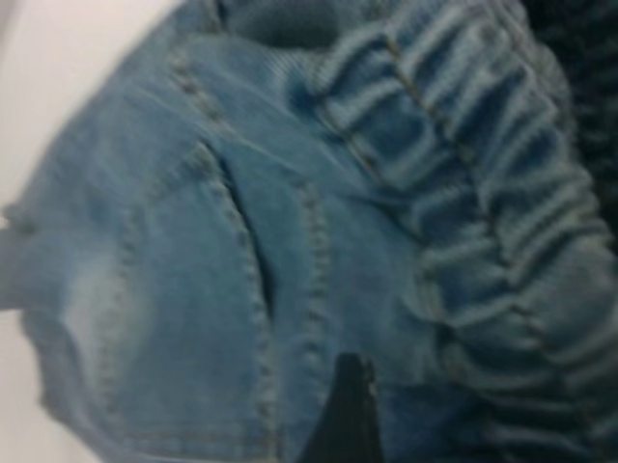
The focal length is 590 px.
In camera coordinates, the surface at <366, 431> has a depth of 9.4 cm.
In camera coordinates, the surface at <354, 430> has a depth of 9.3 cm.
